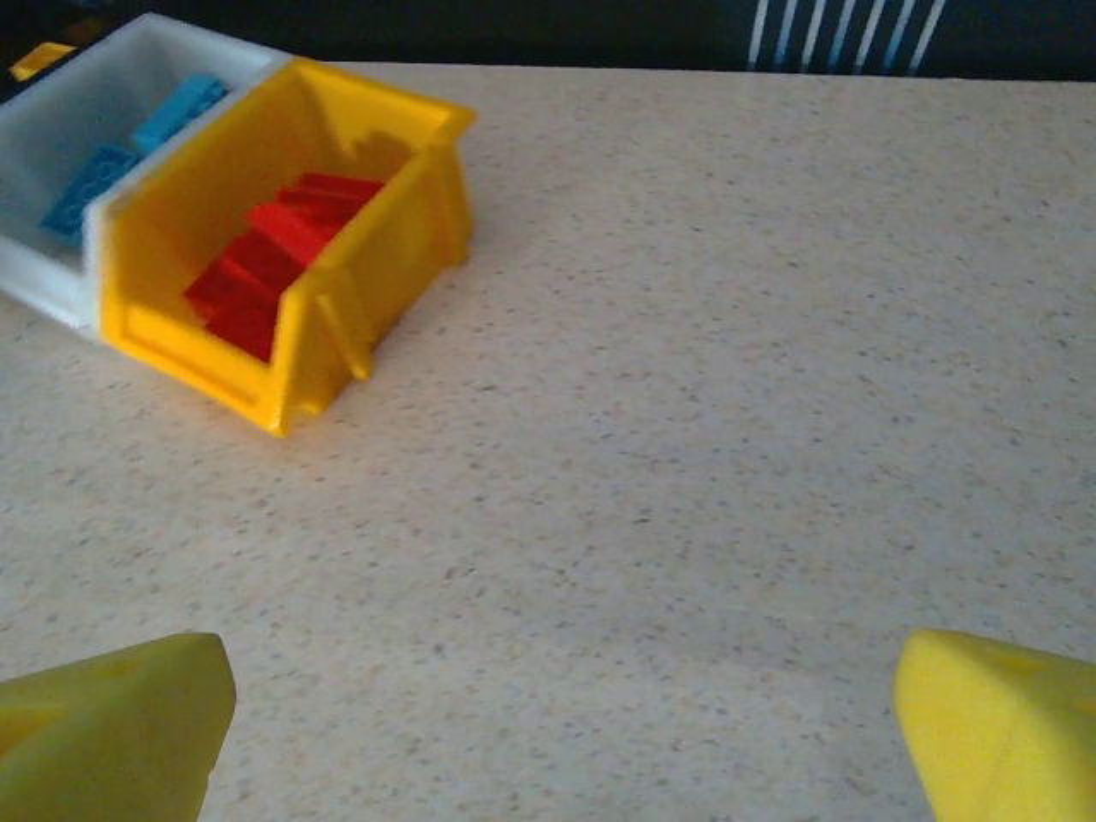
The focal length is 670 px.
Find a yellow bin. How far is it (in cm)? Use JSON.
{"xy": [370, 257], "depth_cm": 30.9}
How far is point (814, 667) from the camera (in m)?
0.260
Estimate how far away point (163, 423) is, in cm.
34.0
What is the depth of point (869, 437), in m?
0.312
